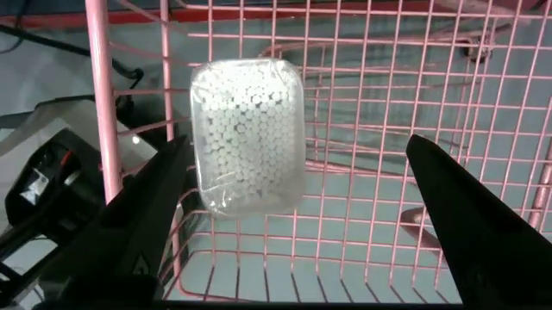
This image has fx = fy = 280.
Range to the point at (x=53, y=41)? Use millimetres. Around 873 mm.
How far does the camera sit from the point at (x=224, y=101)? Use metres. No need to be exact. 0.16 m from the camera.
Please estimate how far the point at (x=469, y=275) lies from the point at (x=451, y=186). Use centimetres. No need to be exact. Around 3 cm.
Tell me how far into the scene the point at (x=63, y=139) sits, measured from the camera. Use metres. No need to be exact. Somewhere near 0.70 m.
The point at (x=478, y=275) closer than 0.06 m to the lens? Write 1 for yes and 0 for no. 0
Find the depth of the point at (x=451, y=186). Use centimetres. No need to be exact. Depth: 10 cm.
